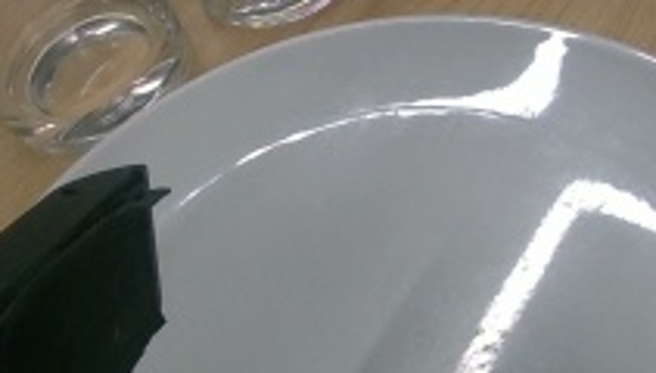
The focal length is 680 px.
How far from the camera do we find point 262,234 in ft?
0.564

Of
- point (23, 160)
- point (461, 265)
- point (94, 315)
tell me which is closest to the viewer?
point (94, 315)

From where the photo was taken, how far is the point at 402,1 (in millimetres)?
216

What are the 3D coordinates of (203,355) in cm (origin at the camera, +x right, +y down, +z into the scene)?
(-2.8, 3.9, 16.0)

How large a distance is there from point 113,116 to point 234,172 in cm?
5.1

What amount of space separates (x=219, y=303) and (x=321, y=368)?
0.031 metres

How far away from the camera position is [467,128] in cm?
16.9

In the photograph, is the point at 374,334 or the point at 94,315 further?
the point at 374,334

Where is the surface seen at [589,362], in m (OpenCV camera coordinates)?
(0.054, 0.036, 0.137)

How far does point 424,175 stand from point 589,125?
0.041m

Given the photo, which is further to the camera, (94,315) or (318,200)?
(318,200)

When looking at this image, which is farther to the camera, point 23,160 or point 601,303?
point 23,160

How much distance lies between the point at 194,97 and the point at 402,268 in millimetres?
72

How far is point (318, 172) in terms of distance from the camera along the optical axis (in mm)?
176

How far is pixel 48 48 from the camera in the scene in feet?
0.598

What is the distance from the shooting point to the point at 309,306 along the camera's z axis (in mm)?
160

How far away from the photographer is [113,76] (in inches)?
7.80

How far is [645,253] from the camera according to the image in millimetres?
144

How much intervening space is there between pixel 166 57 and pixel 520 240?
0.122m

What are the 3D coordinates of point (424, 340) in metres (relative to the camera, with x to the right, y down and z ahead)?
(0.021, 0.034, 0.149)

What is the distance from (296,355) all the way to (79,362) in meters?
0.084

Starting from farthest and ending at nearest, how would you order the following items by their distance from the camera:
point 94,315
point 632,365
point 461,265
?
point 461,265, point 632,365, point 94,315

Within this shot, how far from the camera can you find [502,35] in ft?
0.542
